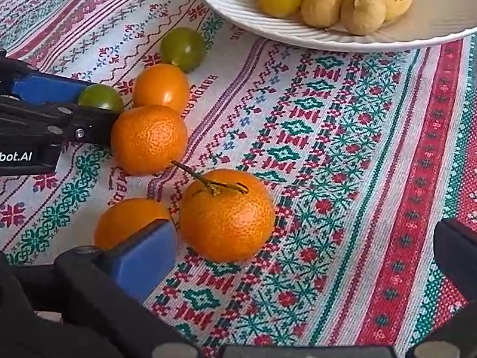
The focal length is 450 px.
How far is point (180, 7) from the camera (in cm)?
32.7
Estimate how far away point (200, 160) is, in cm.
21.6
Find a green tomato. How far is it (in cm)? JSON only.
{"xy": [183, 47], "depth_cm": 26.1}
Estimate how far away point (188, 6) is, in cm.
32.7
